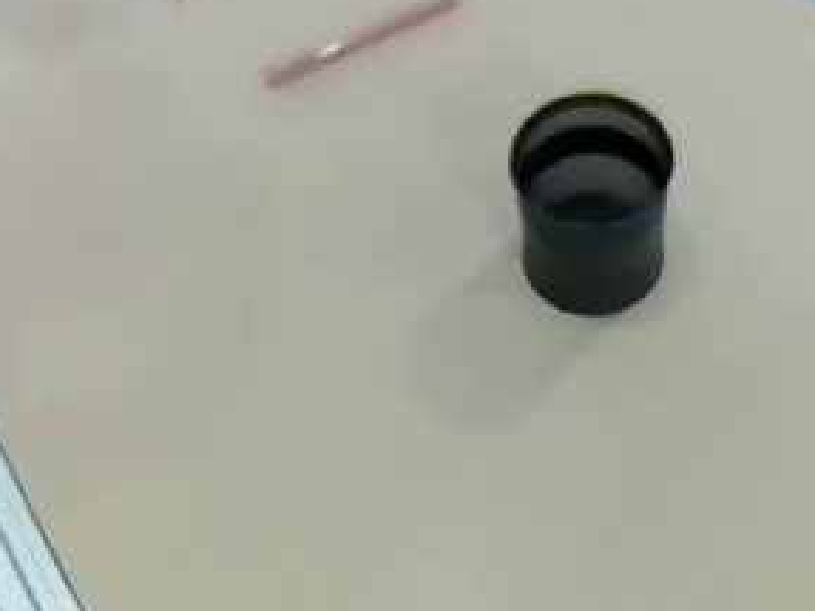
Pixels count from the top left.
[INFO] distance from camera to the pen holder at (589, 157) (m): 0.55
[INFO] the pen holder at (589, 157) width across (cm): 7
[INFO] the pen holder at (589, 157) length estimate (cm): 12
